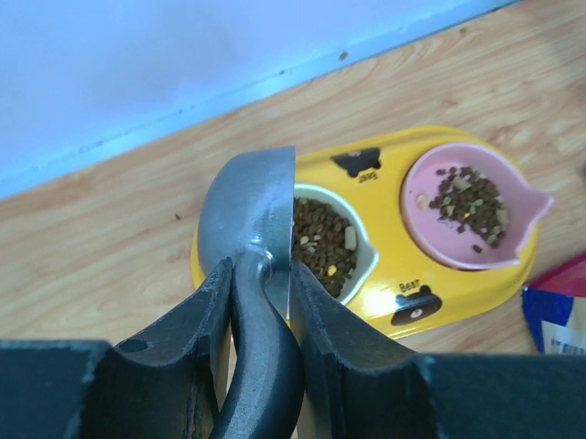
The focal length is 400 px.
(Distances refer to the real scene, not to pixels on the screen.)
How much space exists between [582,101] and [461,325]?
1.046 feet

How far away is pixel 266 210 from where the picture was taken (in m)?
0.15

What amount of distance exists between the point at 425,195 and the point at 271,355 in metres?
0.36

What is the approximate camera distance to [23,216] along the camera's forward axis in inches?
15.46

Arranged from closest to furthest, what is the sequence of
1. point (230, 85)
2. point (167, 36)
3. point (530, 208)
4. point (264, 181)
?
point (264, 181) < point (167, 36) < point (530, 208) < point (230, 85)

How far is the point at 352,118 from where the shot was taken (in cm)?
46.1

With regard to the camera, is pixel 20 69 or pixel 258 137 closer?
pixel 20 69

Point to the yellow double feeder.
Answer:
(385,279)

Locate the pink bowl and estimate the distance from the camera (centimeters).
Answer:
(458,197), 41.9 centimeters

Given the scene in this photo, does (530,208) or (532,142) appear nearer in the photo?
(530,208)

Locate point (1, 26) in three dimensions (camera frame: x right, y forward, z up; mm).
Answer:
(-197, 253, 131)

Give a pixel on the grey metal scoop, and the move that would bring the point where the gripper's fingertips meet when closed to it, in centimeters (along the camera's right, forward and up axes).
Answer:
(249, 215), offset (-0.6, 0.4, 2.0)

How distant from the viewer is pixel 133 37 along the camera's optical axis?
0.32 metres

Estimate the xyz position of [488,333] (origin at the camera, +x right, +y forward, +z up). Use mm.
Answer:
(202, 422, -119)

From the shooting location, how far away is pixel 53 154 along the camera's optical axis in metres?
0.40

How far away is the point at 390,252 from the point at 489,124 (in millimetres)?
220

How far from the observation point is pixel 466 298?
1.294 ft

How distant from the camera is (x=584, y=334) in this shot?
0.35 m

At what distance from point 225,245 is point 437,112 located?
399mm

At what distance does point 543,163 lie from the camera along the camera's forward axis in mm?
475
